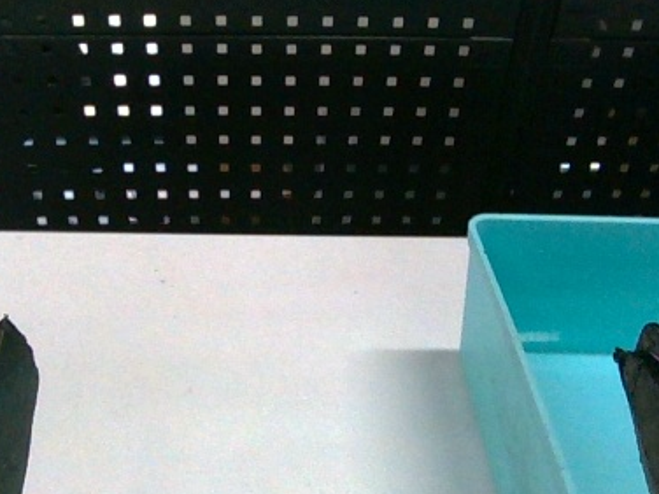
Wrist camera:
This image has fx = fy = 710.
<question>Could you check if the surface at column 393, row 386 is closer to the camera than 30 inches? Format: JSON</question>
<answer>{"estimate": true}</answer>
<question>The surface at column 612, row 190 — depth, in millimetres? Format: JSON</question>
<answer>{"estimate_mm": 889}</answer>
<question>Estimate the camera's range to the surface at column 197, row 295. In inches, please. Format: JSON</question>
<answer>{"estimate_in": 19.6}</answer>
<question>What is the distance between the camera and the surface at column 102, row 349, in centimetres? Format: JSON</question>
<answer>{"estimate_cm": 44.9}</answer>
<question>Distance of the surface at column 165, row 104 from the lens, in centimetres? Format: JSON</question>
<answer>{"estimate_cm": 76.2}</answer>
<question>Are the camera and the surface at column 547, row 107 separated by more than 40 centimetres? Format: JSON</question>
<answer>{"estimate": true}</answer>
